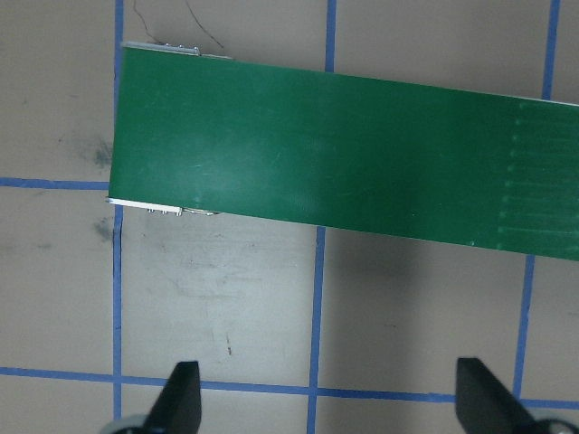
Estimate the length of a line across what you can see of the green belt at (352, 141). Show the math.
True size ≈ 14.7 cm
Opposite edges: (342, 228), (360, 78)
Size in pixels = √((360 - 342)² + (228 - 78)²) = 151 px
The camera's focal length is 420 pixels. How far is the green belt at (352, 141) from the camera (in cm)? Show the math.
Depth = focal length · true size / size in pixels = 420 · 14.7 / 151 = 40.9 cm
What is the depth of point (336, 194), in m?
0.414
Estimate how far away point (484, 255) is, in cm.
48.5
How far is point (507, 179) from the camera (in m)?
0.408
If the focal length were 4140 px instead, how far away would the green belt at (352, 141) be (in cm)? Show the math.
Depth = focal length · true size / size in pixels = 4140 · 14.7 / 151 = 403.0 cm
